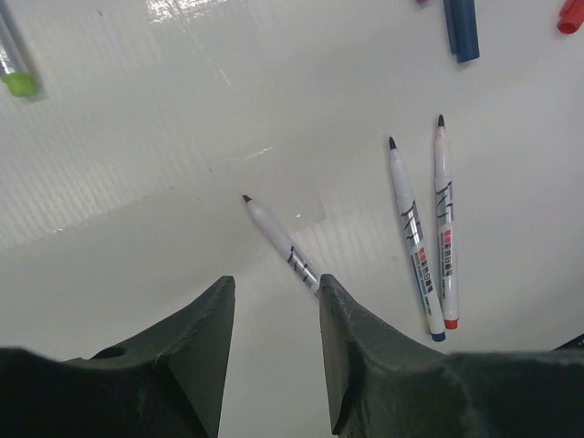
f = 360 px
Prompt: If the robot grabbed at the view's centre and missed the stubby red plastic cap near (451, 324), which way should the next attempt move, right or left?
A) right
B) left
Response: A

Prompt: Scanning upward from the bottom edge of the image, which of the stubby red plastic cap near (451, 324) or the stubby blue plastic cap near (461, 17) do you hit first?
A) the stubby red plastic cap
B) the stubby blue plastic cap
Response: A

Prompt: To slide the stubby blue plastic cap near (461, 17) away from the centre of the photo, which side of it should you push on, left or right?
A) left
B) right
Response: A

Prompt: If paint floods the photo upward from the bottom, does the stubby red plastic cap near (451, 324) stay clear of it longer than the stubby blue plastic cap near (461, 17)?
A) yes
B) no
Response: B

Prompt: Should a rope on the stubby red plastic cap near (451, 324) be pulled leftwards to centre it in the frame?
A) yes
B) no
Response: A

